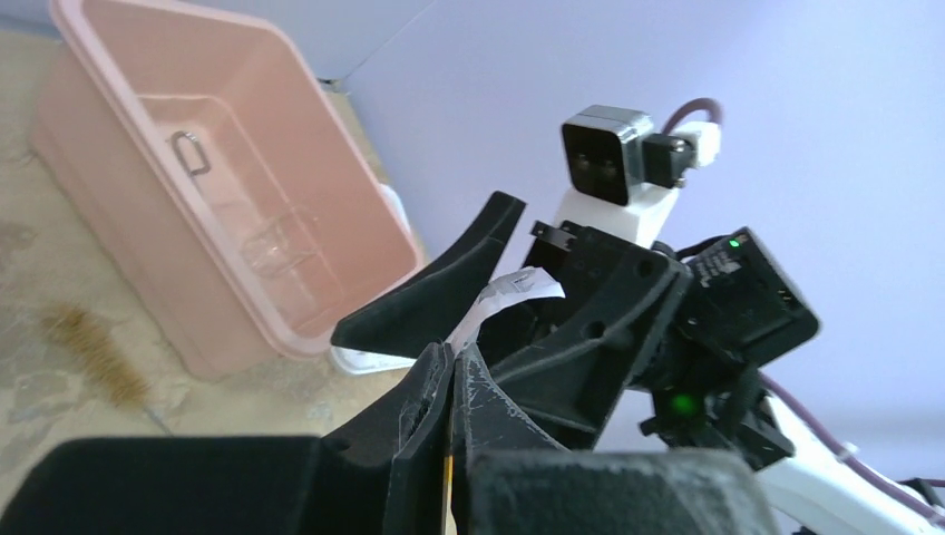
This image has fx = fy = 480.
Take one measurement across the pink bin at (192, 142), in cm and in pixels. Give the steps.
Physical span ≈ 23.4 cm
Edges: (99, 239), (318, 86)
Apparent span = √((318 - 99)² + (239 - 86)²) = 267 px
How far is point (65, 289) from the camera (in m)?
0.35
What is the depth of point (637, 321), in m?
0.20
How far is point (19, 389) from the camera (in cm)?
30.9
